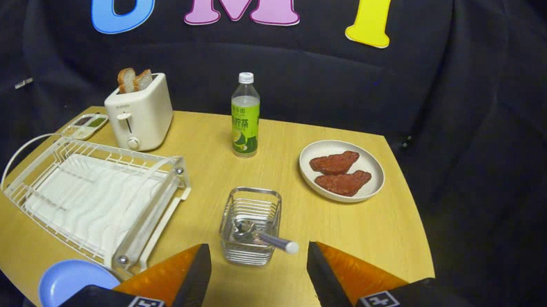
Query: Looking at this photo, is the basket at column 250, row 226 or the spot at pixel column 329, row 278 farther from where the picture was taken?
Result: the basket at column 250, row 226
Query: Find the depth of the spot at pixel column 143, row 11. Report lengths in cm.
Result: approximately 51.1 cm
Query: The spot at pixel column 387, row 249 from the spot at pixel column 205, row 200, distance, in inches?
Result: approximately 14.5 in
